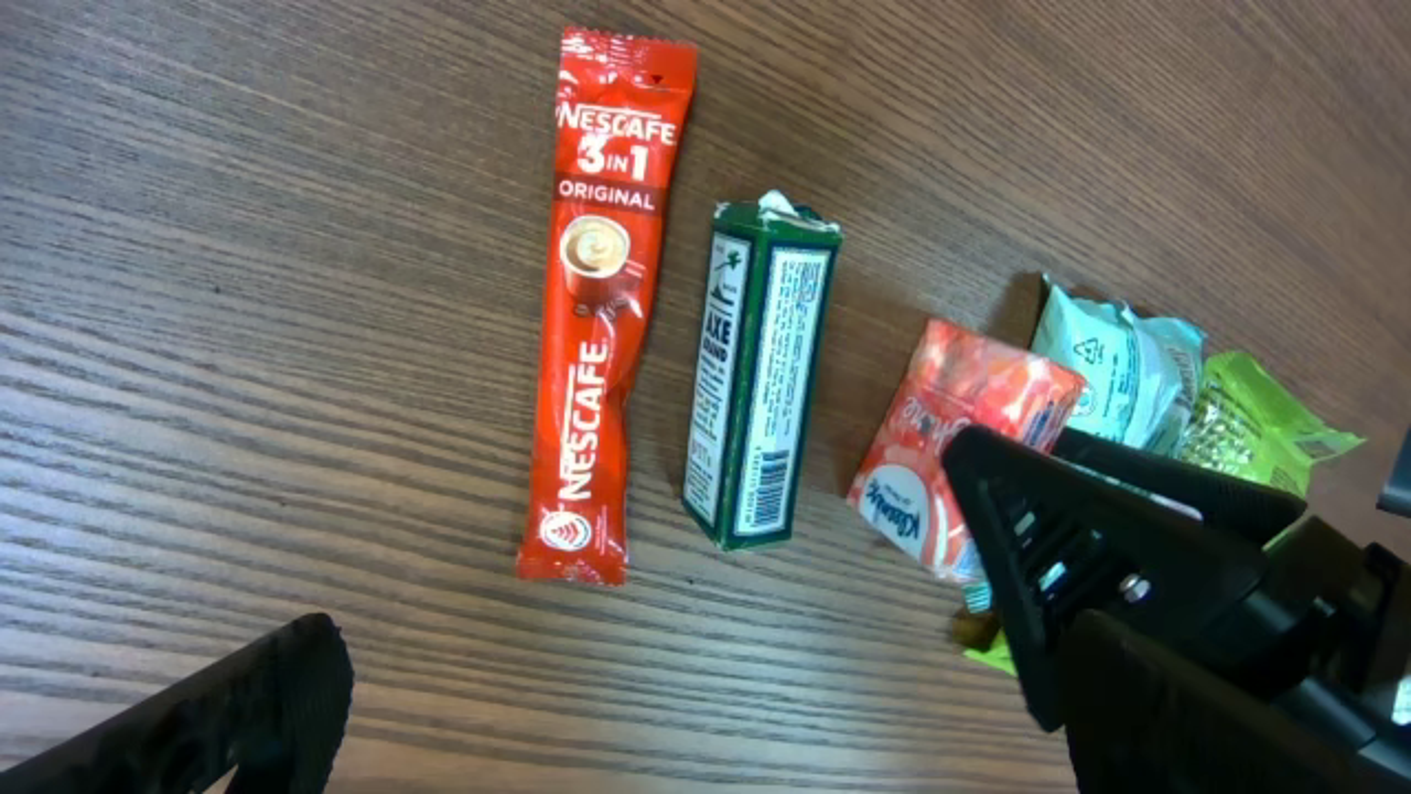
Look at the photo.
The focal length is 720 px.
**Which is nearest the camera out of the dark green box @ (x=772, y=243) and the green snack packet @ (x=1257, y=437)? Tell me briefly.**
The dark green box sits closer.

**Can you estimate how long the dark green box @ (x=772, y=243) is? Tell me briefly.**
Probably 99 millimetres.

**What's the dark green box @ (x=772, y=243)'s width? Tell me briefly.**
Around 34 millimetres across.

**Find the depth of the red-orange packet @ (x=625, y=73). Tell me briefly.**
Roughly 178 millimetres from the viewpoint.

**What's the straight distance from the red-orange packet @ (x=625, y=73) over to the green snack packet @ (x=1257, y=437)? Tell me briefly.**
Roughly 296 millimetres.

